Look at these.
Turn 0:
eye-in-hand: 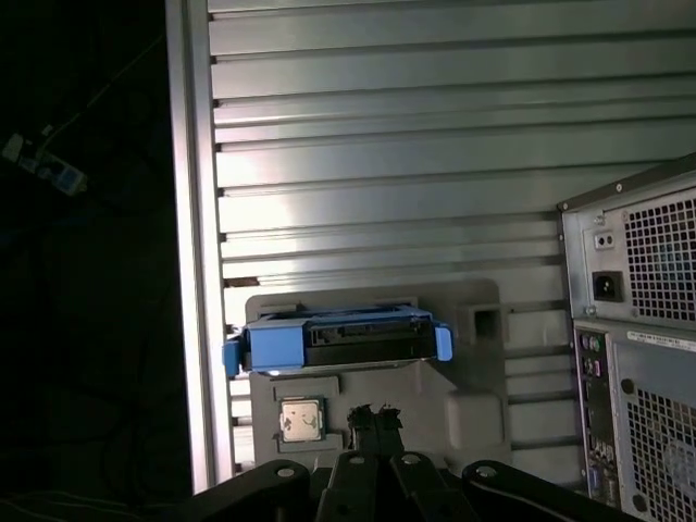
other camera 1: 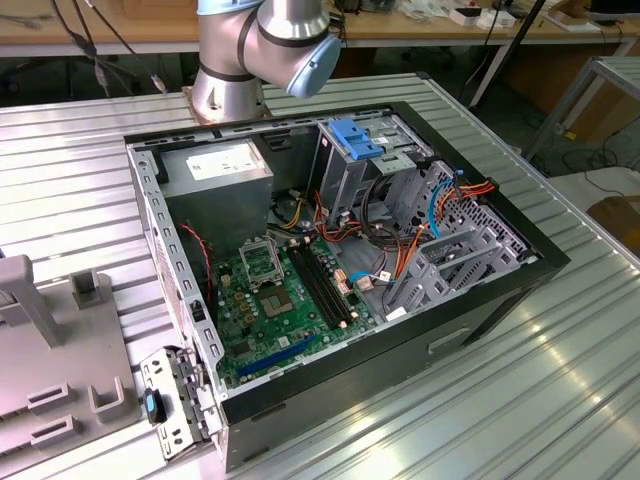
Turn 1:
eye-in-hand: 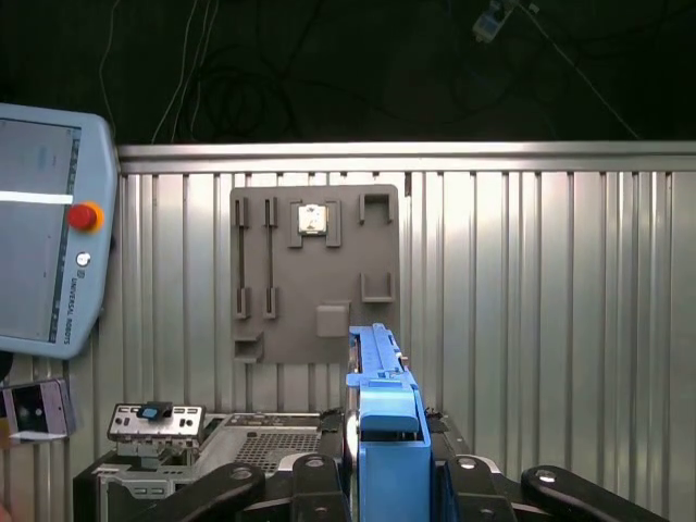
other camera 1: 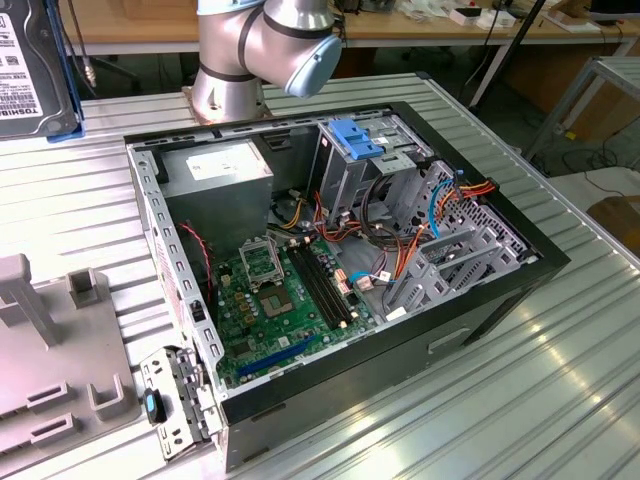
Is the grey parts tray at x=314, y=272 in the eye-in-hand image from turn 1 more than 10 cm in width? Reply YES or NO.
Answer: YES
